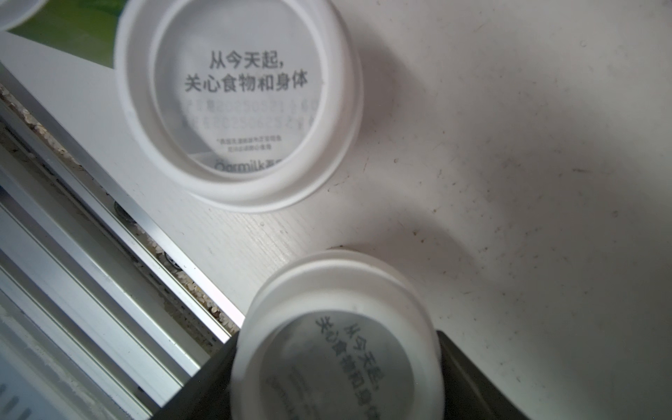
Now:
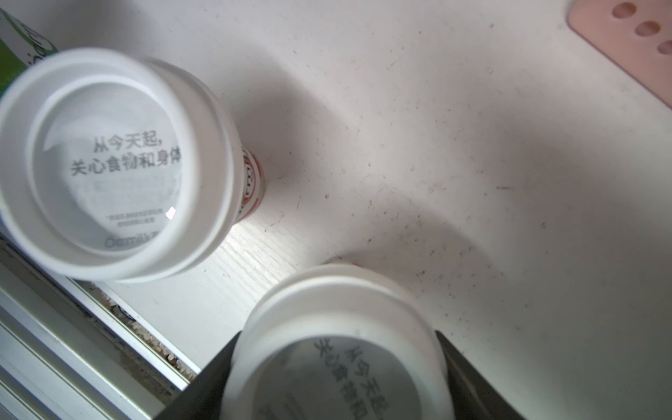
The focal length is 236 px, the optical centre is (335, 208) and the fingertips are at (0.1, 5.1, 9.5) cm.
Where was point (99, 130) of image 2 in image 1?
[217, 45]
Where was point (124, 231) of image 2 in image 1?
[235, 157]
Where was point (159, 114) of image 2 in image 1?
[289, 32]
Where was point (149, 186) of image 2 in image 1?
[266, 111]
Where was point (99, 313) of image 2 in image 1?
[146, 259]
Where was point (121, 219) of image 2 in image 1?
[233, 144]
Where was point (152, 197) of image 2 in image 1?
[269, 123]
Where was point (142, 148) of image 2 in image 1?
[261, 69]
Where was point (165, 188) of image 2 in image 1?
[284, 114]
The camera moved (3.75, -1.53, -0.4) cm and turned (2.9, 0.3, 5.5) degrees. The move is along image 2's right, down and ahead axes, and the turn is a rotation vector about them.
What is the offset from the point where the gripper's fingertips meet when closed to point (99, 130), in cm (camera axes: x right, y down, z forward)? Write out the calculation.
In image 1: (217, 45)
Lens distortion: small
With the camera's turn undone = (217, 45) rotated by (-2.9, -0.3, -5.5) degrees = (205, 73)
Parallax in x = 205 - 99 = 106 px
Pixels from centre = 205 - 335 = -130 px
Depth = (focal length × move right - pixels from centre × move ahead) / parallax = (236 × 3.75 - (-130) × (-0.4)) / 106 = (885 - 52) / 106 = 833 / 106 = 7.9 cm
Right of the camera ≈ -7.9 cm
Down from the camera ≈ -2.4 cm
Offset = (right, down, depth) - fingertips = (-7.9, -2.4, 7.9) - (0.1, 5.1, 9.5) = (-8.0, -7.5, -1.6) cm
If I closed now, would that point be between the fingertips? no
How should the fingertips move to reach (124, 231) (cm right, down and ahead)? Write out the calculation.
In image 1: (235, 157)
Lens distortion: small
With the camera's turn undone = (235, 157) rotated by (-2.9, -0.3, -5.5) degrees = (231, 179)
Parallax in x = 231 - 124 = 107 px
Pixels from centre = 231 - 335 = -104 px
Depth = (focal length × move right - pixels from centre × move ahead) / parallax = (236 × 3.75 - (-104) × (-0.4)) / 107 = (885 - 41.6) / 107 = 843.4 / 107 = 7.9 cm
Right of the camera = (x - centre x) × depth / focal length = (124 - 335) × 7.9 / 236 = -7.1 cm
Down from the camera = (y - centre y) × depth / focal length = (231 - 208) × 7.9 / 236 = 0.8 cm
Offset = (right, down, depth) - fingertips = (-7.1, 0.8, 7.9) - (0.1, 5.1, 9.5) = (-7.2, -4.3, -1.6) cm
If I closed now, would that point be between the fingertips? no
